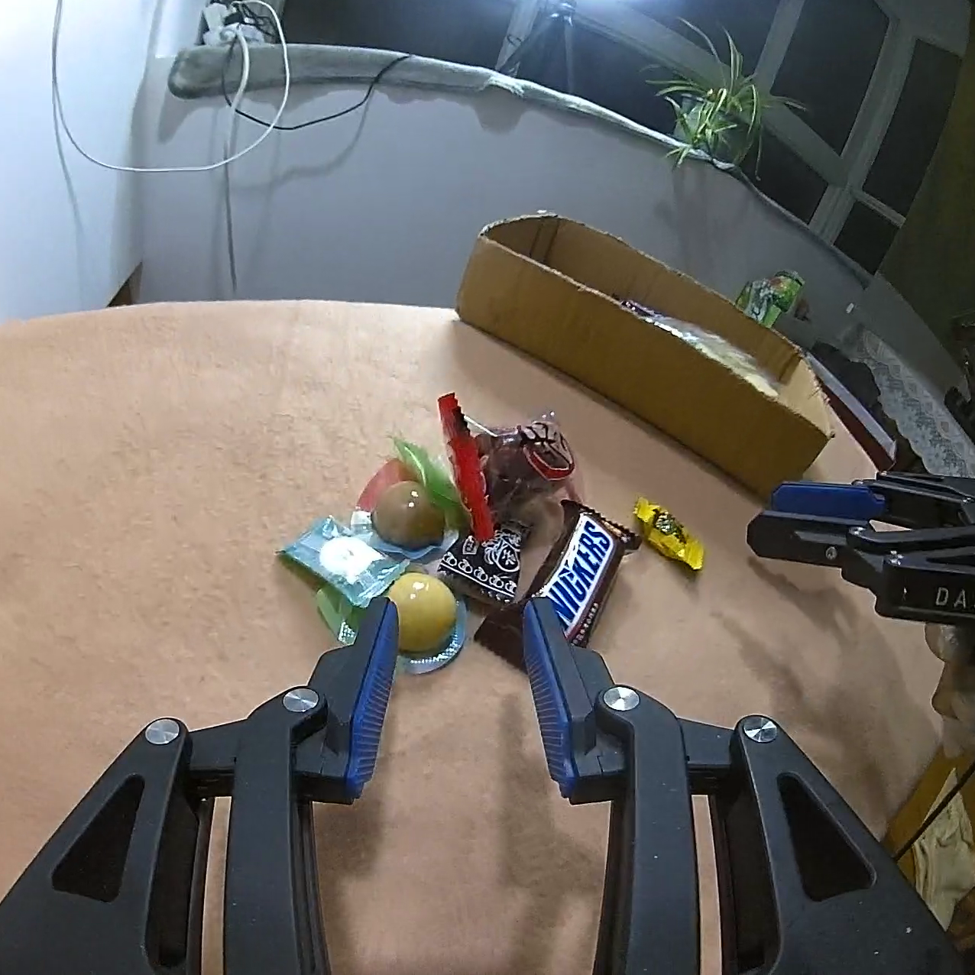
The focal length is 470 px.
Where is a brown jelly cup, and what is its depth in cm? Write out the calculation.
Pixel: (406, 511)
Endpoints: (372, 522), (442, 509)
Size in the image = sqrt((442 - 372)**2 + (522 - 509)**2) = 71 px
Real size ~ 2.6 cm
Depth = focal length * real size / size in the image = 470 * 2.6 / 71 = 17.2 cm
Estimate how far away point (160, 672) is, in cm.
12.0
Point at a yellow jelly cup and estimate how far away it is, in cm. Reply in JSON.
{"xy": [422, 613], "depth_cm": 14.3}
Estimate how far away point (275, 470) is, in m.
0.185
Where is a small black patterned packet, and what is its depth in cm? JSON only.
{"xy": [490, 561], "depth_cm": 16.8}
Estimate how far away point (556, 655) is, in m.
0.092
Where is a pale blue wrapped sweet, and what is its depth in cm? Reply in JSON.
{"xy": [341, 557], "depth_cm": 15.5}
